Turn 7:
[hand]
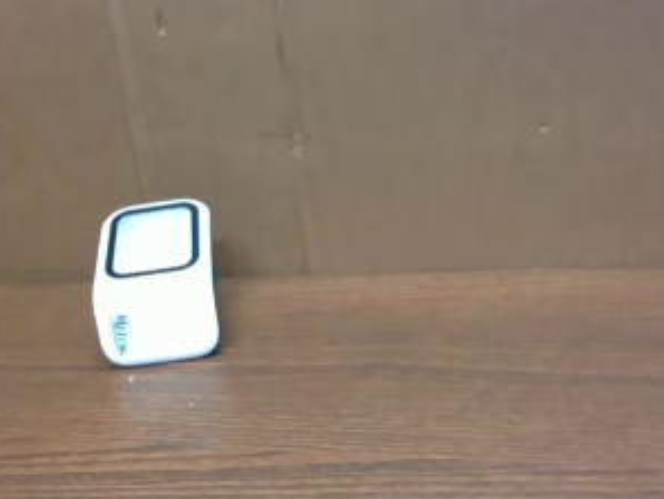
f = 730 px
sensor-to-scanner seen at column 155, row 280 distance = 514mm
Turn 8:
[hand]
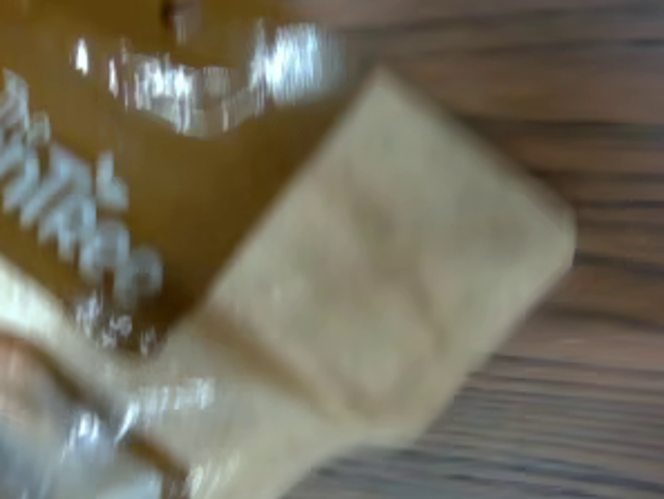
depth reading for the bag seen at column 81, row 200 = 125mm
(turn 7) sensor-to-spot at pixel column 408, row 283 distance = 620mm
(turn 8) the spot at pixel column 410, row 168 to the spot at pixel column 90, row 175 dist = 55mm
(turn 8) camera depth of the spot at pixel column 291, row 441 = 138mm
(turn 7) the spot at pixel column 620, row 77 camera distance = 553mm
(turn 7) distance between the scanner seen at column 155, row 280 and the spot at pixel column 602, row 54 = 354mm
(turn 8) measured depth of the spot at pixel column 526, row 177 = 128mm
